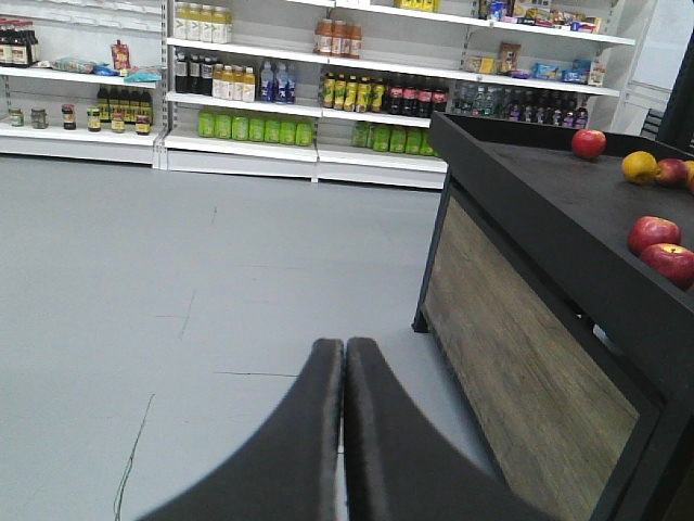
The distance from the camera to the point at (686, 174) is 1.431 metres.
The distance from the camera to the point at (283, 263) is 2.254 metres.
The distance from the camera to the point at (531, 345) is 1.109 metres.
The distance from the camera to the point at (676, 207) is 1.289 metres.
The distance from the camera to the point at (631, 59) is 3.347 metres.
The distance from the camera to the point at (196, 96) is 3.174 metres.
